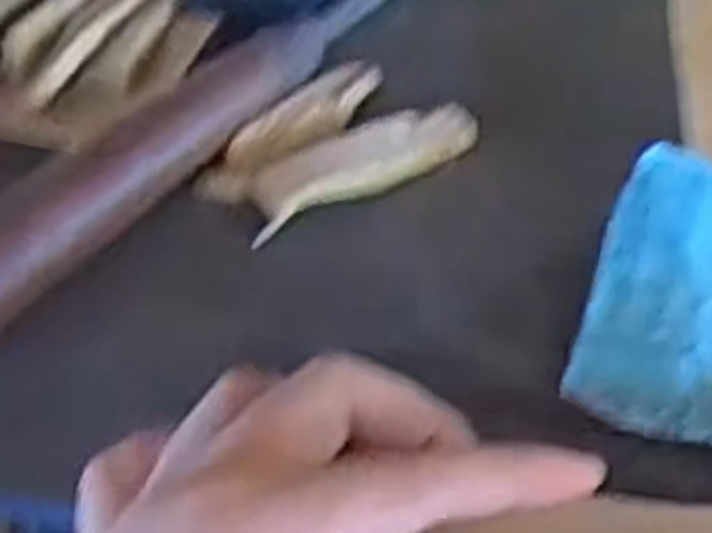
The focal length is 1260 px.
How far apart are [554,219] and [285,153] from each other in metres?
0.087

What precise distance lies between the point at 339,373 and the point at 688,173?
12.0cm

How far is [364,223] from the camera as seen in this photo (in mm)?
379

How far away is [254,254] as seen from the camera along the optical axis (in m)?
0.373

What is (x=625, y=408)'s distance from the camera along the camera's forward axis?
0.319 meters

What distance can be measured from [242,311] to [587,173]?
0.113 meters

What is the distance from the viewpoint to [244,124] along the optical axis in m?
0.399

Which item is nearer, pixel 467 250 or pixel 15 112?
pixel 467 250

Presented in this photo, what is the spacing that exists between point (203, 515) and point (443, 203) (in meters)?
0.154

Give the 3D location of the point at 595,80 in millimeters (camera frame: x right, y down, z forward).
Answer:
(78, -61, 405)

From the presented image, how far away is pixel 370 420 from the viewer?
0.300 metres

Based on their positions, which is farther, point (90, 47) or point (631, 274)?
point (90, 47)

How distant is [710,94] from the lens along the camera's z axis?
0.383m

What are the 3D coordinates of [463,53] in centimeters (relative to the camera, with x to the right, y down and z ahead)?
(3.6, -7.0, 41.6)

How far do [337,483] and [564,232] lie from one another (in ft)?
0.445

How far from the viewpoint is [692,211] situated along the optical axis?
34.6 cm

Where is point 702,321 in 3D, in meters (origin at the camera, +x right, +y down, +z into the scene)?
(0.094, 0.015, 0.334)

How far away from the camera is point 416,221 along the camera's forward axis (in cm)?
37.8

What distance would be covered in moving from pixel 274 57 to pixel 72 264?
0.326 feet

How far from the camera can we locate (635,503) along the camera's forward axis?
29.4 cm

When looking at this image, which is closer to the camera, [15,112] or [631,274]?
[631,274]
